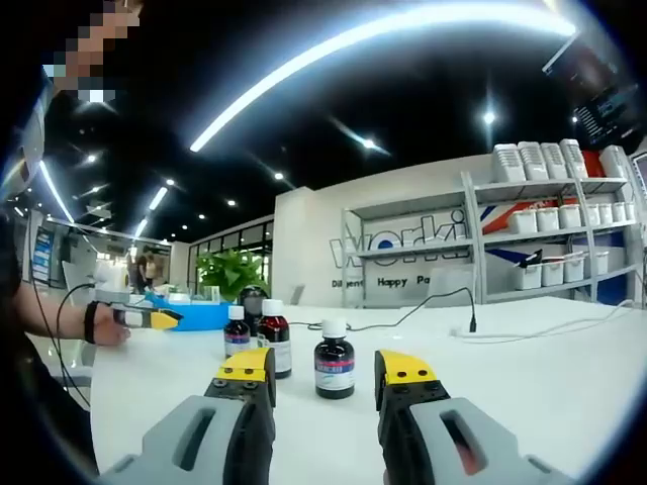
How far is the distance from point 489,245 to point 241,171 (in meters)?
3.93

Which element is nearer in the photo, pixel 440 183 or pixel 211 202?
pixel 440 183

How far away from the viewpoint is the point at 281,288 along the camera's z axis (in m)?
3.45

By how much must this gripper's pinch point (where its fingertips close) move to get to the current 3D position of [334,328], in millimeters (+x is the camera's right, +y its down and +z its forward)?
(-9, 34, 99)

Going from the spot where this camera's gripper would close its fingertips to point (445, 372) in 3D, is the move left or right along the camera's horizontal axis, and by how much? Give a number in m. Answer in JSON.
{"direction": "right", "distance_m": 0.151}

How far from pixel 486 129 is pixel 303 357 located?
337.2cm

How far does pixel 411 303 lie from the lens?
244.7 centimetres

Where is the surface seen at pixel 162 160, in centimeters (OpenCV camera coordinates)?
(-296.6, -155.3, 260.8)

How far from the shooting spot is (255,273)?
3.134ft

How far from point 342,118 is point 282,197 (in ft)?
6.15

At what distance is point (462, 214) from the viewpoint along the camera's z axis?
92.95 inches

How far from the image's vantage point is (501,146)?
163.7cm

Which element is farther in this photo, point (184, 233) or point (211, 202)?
point (184, 233)

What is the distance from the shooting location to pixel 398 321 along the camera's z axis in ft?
2.31

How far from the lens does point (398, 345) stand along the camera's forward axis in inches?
16.59

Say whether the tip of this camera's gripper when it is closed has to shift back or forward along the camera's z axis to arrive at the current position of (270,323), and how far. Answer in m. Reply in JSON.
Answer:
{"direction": "forward", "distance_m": 0.144}

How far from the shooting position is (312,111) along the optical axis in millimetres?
2242

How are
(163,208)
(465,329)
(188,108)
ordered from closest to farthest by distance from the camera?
(465,329) → (188,108) → (163,208)

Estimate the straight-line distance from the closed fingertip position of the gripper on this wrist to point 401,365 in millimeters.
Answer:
47

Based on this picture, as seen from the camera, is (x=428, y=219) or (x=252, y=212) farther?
(x=252, y=212)

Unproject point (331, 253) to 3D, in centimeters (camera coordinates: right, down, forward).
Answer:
(-1.7, 6.3, 326.3)

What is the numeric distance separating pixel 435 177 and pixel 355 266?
1.69m

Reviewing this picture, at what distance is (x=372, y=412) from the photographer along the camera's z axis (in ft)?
0.54

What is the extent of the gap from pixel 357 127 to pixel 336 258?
1.91 m

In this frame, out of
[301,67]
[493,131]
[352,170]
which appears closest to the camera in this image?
[301,67]

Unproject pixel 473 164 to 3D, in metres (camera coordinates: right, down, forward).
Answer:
(1.935, -1.162, 2.294)

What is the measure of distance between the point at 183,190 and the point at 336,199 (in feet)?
10.86
